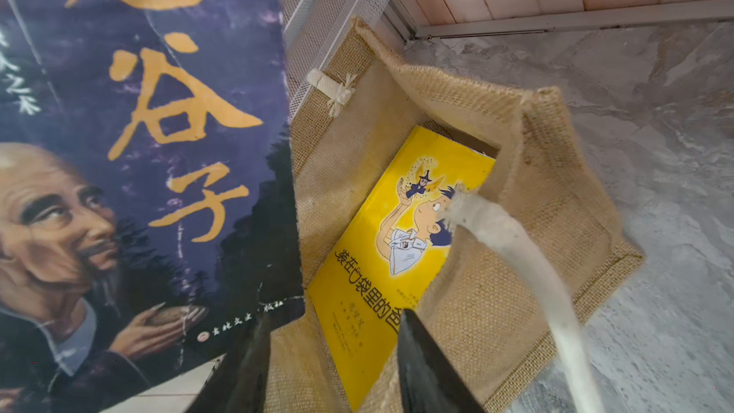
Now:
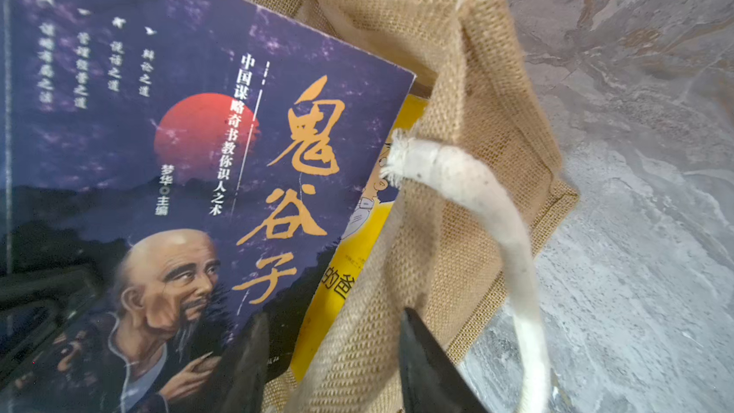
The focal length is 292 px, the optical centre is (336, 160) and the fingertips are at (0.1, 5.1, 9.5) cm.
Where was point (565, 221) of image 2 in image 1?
[627, 283]
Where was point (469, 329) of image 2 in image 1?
[517, 378]
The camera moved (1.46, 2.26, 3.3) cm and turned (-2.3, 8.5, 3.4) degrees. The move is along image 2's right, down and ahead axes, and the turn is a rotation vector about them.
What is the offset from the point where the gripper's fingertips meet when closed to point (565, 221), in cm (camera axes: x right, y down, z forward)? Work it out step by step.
In image 1: (627, 283)
Lens distortion: small, but non-square pixels can throw off triangulation
Estimated depth ≈ 24.6 cm
Right of the camera ≈ 19.4 cm
Down from the camera ≈ 4.8 cm
Offset = (right, down, depth) − fingertips = (19.4, 4.8, 24.6) − (0.1, 5.1, 9.5) = (19.3, -0.3, 15.1) cm
Would closing now pinch that exact spot? no
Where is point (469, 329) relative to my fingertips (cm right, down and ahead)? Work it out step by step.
In image 1: (517, 378)
Lens distortion: small
Without the rotation = (517, 378) rotated by (2.3, -8.5, -3.4) degrees = (469, 336)
Parallax in y = 336 − 329 = 7 px, too small to triangulate
Estimated depth ≈ 25.0 cm
Right of the camera ≈ 11.5 cm
Down from the camera ≈ 13.5 cm
Offset = (right, down, depth) − fingertips = (11.5, 13.5, 25.0) − (0.1, 5.1, 9.5) = (11.4, 8.4, 15.5) cm
Would closing now pinch that exact spot? no
